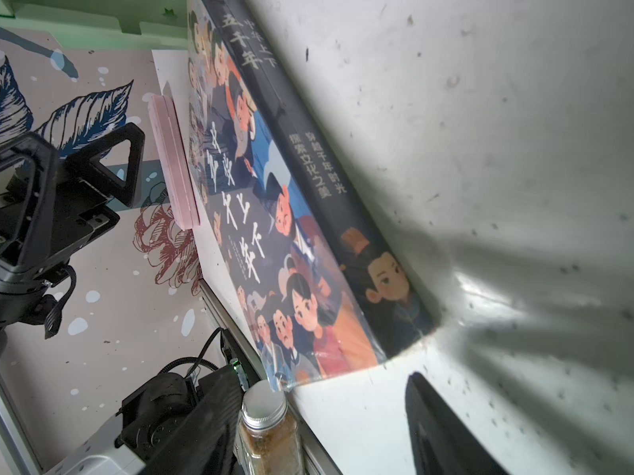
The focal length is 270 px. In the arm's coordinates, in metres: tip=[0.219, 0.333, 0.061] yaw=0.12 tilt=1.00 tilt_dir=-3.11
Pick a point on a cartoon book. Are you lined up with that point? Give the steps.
Cartoon book: at (333, 307)
Spot straight below the gripper: (362, 359)
Error right in the picture ≈ -0.019 m
Error up in the picture ≈ 0.012 m
Picture right, in the arm's axes = (cos(yaw), sin(yaw)) = (cos(0.12), sin(0.12)) = (0.993, 0.120)
Picture up, in the arm's axes = (-sin(yaw), cos(yaw)) = (-0.120, 0.993)
Move = error right * picture right + error up * picture up = -0.019 * (0.993, 0.120) + 0.012 * (-0.120, 0.993) = (-0.020, 0.010) m
Target = tip + move = (0.219, 0.333) + (-0.020, 0.010) = (0.199, 0.343) m
Distance to move = sqrt((-0.020)^2 + 0.010^2) = 0.022 m
Lined up (within 0.02 m)? 0.022 >= 0.02, so no
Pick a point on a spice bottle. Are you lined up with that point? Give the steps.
Spice bottle: at (267, 426)
Spot straight below the gripper: (362, 359)
Error right in the picture ≈ -0.104 m
Error up in the picture ≈ -0.161 m
Picture right, in the arm's axes = (cos(yaw), sin(yaw)) = (cos(0.12), sin(0.12)) = (0.993, 0.120)
Picture up, in the arm's axes = (-sin(yaw), cos(yaw)) = (-0.120, 0.993)
Move = error right * picture right + error up * picture up = -0.104 * (0.993, 0.120) + (-0.161) * (-0.120, 0.993) = (-0.084, -0.172) m
Target = tip + move = (0.219, 0.333) + (-0.084, -0.172) = (0.135, 0.161) m
Distance to move = sqrt((-0.084)^2 + (-0.172)^2) = 0.191 m
Lined up (within 0.02 m)? 0.191 >= 0.02, so no
